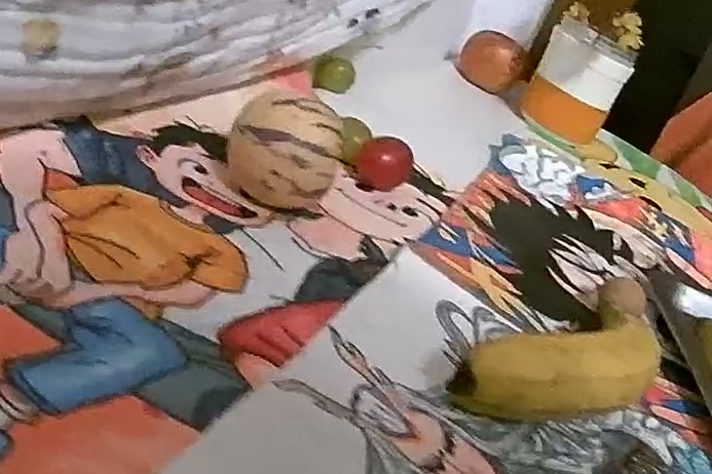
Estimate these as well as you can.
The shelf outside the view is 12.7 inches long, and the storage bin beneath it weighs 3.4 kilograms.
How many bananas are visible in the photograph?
One banana
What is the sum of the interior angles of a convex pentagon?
540 degrees
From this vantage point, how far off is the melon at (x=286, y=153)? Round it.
Approximately 12 inches.
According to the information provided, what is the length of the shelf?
The shelf is 12.7 inches long.
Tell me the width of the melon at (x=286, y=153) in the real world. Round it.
Approximately 2 inches.
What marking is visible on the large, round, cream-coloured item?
It has dark, irregular stripes across its surface.
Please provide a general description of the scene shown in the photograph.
Several colourful cartoon-style drawings are spread across a surface, with various fruit-like items resting on and around them. A banana lies in the lower right, and a round, striped item sits near the centre beside smaller red and green ones. A white and orange container stands near the top right, and a pale patterned fabric covers the upper left.
